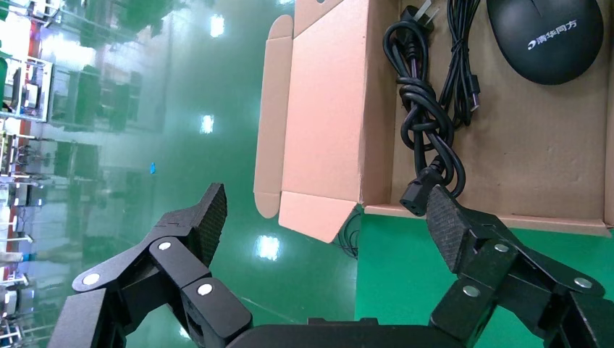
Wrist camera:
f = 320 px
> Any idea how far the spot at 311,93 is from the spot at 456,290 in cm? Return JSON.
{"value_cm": 33.9}
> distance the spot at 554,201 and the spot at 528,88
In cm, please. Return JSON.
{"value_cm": 9.6}
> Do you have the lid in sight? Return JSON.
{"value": true}
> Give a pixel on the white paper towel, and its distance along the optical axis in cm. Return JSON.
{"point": null, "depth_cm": null}
